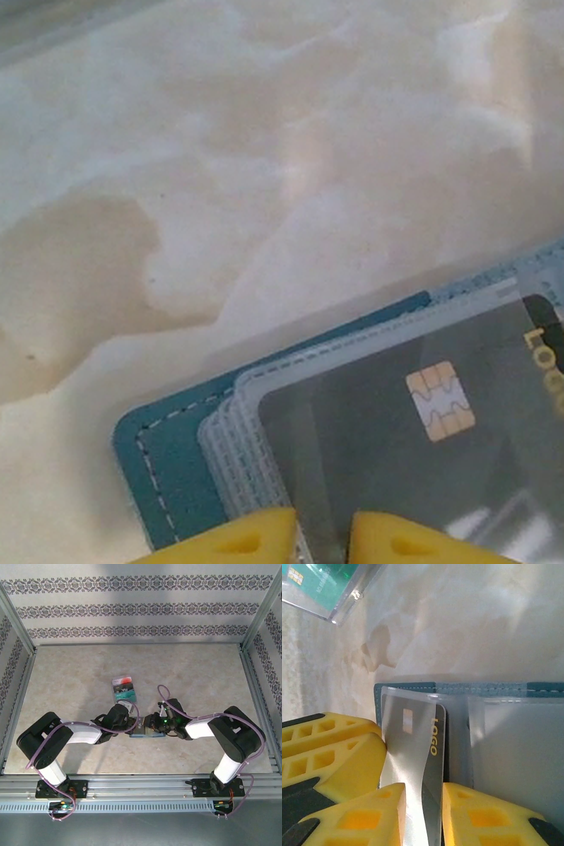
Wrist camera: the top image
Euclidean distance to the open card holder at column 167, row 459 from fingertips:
26 millimetres
